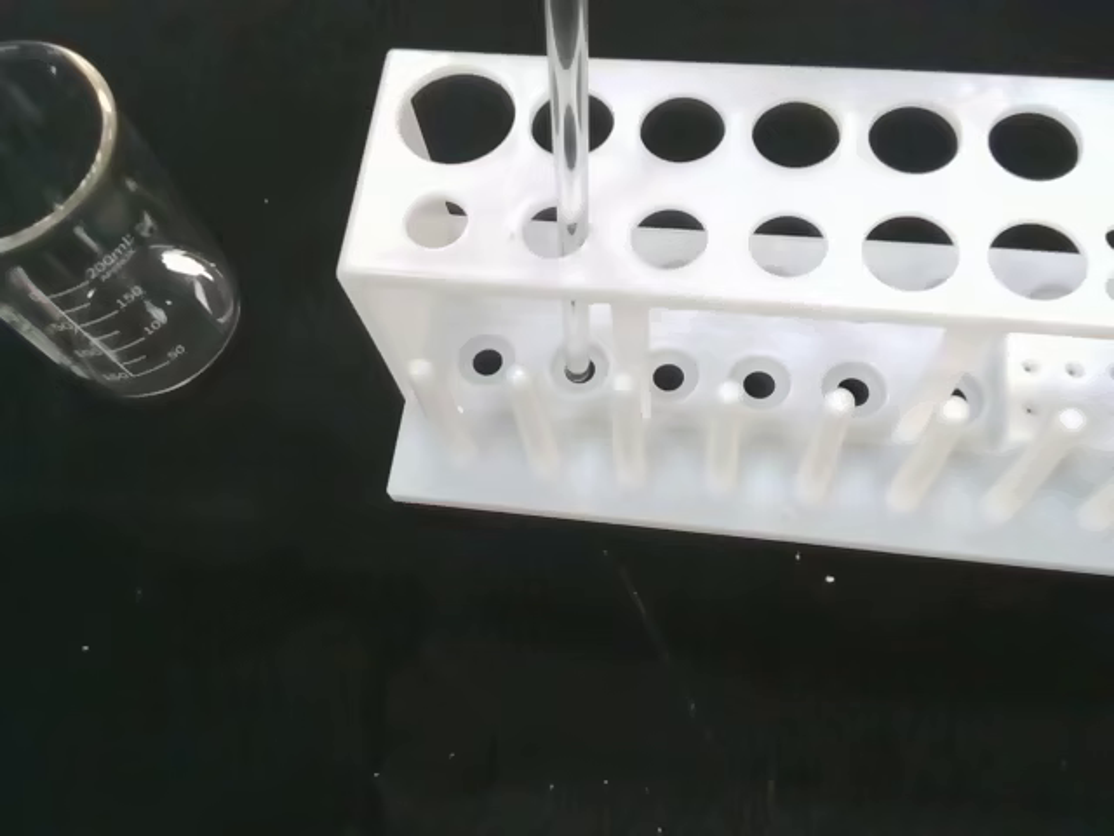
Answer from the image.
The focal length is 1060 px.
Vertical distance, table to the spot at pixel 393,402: 0.0 cm
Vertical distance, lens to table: 31.1 cm
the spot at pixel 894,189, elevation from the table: 8.9 cm
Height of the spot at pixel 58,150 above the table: 6.1 cm
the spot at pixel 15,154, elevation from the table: 6.5 cm
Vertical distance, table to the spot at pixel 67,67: 9.4 cm
